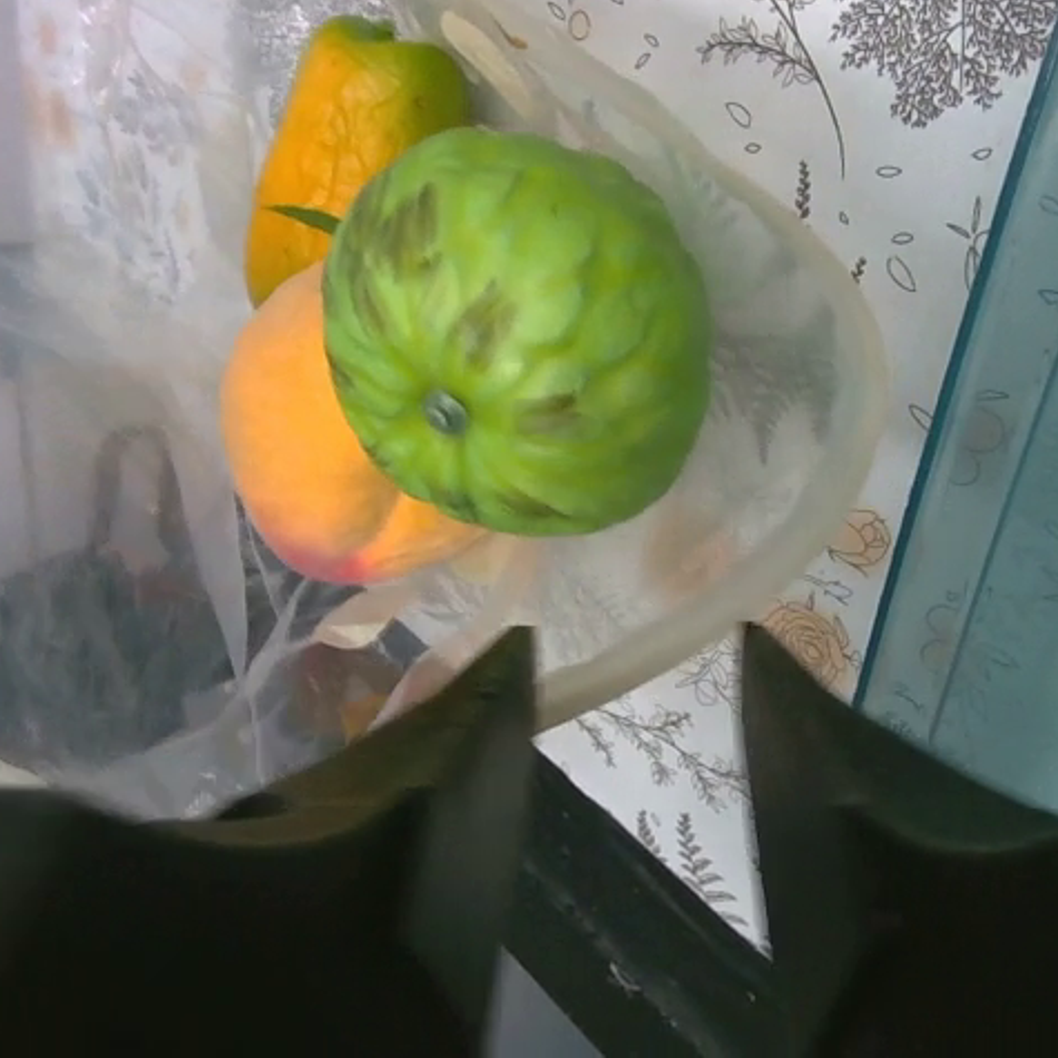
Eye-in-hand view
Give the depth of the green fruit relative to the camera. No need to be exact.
The camera is separated from the green fruit by 5 in.
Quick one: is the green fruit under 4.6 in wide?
Yes.
